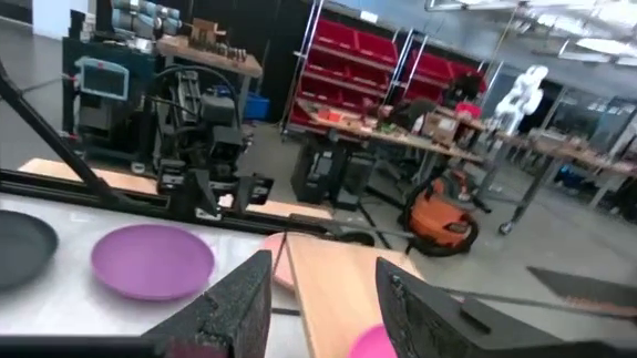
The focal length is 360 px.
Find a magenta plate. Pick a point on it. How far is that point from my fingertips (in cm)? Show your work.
Where the fingertips would meet: at (318, 262), depth ≈ 10.9 cm
Magenta plate: at (151, 258), depth ≈ 61.0 cm
Forward = object depth - fingertip depth = 61.0 - 10.9 = 50.1 cm
Right of the fingertips ≈ -23.5 cm
Down from the fingertips ≈ 7.9 cm
Distance = sqrt(forward^2 + right^2 + down^2) = sqrt(50.1^2 + (-23.5)^2 + 7.9^2) = 55.9 cm
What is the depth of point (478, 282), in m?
2.608
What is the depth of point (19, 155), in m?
2.230
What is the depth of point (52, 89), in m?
3.349
